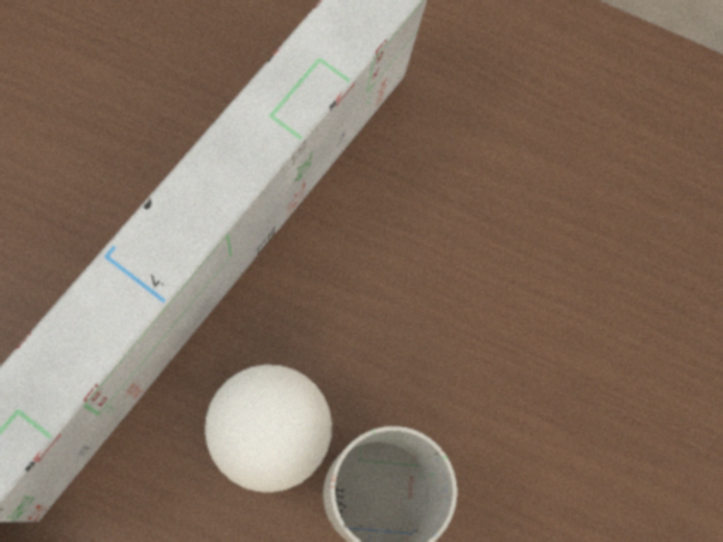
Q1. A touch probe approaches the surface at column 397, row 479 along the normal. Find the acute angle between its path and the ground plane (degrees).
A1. 90 degrees.

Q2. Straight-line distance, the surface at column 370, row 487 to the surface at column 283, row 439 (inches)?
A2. 2.1 inches.

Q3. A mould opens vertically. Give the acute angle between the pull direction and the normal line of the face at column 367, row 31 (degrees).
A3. 0 degrees.

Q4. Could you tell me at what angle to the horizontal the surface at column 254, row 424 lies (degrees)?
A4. 12 degrees.

